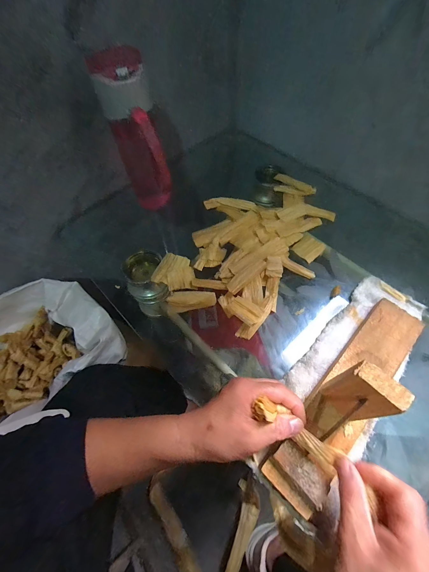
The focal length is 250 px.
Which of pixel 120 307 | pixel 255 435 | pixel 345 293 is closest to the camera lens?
pixel 255 435

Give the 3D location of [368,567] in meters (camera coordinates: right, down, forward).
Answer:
(0.114, 0.209, 0.183)

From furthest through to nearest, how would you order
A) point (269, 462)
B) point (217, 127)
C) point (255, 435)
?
1. point (217, 127)
2. point (269, 462)
3. point (255, 435)

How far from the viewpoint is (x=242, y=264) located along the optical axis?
39.2cm

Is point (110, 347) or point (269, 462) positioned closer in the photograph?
point (269, 462)

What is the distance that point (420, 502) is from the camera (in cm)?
19.6

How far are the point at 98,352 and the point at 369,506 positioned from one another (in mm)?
381

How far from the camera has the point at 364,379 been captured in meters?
0.208

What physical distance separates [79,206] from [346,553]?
60.8 centimetres

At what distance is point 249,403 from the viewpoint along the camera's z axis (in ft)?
0.785

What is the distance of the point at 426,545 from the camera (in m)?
0.180

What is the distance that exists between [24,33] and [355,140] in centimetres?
50.8

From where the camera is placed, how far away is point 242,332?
348 mm

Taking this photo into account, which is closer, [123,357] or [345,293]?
[345,293]

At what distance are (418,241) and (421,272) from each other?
2.51 inches

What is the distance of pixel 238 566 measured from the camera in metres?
0.543

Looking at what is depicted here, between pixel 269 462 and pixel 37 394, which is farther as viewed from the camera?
pixel 37 394

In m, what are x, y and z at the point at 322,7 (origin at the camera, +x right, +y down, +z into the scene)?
(0.167, -0.433, 0.383)

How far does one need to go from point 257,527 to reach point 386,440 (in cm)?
36.3

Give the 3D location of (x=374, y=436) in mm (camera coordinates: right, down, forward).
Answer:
(341, 320, 525)

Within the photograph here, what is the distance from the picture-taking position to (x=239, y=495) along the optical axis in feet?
2.048

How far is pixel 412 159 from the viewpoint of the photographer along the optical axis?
40.2 cm

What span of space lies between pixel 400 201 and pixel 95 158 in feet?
1.879
